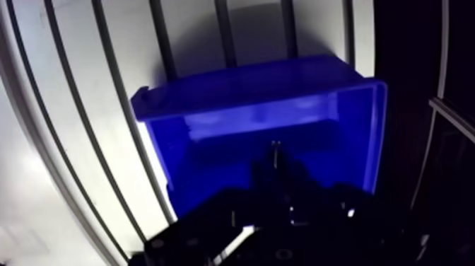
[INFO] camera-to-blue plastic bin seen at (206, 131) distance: 24.1 cm
